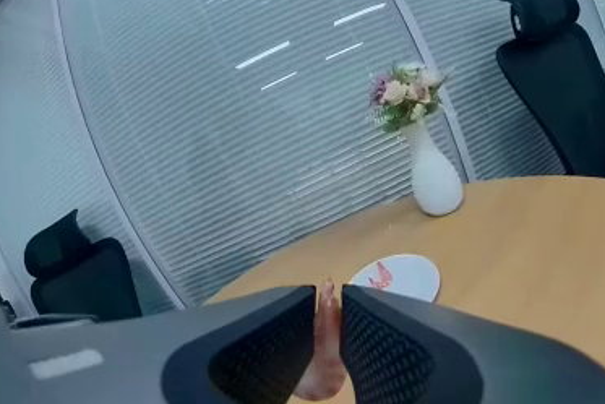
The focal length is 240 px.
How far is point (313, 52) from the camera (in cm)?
66.8
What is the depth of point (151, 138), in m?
0.679
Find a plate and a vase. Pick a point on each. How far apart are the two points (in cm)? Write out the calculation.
Plate: pixel (411, 275), depth: about 34.6 cm
Vase: pixel (435, 180), depth: about 46.7 cm
Difference across the image: about 16.3 cm
Depth difference = 46.7 - 34.6 = 12.1 cm
Total distance = sqrt(difference across the image^2 + depth difference^2) = sqrt(16.3^2 + 12.1^2) = 20.3 cm
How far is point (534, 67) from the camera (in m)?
0.517
